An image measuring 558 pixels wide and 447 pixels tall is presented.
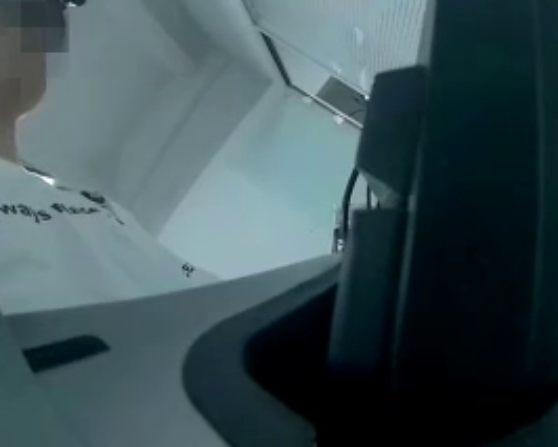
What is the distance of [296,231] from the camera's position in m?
2.584

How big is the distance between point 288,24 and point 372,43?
0.587 m

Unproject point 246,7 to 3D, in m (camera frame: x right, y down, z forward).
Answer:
(-0.266, -1.157, 1.577)

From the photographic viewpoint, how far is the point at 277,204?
2.627 m

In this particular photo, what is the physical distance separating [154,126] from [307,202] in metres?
1.575

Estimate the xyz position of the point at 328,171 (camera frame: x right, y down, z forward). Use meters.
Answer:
(0.370, -0.397, 2.499)

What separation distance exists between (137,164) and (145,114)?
453 millimetres

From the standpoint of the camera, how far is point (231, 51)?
8.750 feet

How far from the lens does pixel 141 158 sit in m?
2.996

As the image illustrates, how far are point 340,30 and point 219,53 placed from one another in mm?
2031

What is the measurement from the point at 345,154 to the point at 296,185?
0.453 m

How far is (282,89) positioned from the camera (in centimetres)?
263.5

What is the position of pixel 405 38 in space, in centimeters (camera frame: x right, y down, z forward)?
(40.8, -62.6, 90.7)

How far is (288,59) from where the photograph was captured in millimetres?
2129

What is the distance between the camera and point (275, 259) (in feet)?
8.664

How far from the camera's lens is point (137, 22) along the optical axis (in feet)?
7.215

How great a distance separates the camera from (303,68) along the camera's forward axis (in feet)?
7.095

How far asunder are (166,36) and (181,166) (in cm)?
110.3
